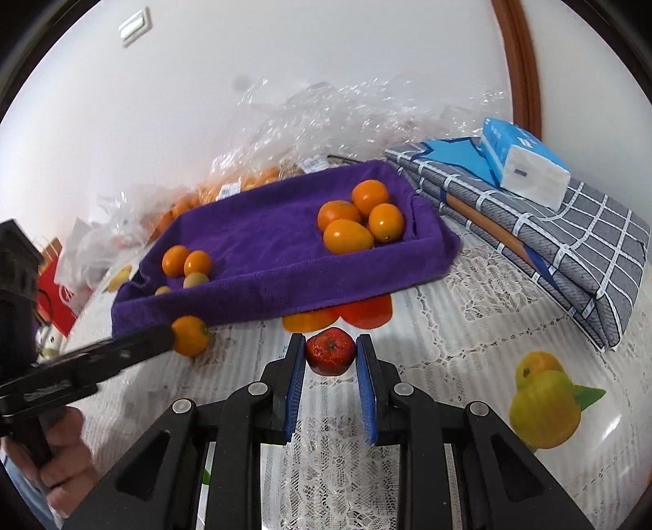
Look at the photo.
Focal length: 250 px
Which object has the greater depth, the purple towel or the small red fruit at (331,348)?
The purple towel
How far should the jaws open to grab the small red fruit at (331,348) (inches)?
About 0.9 in
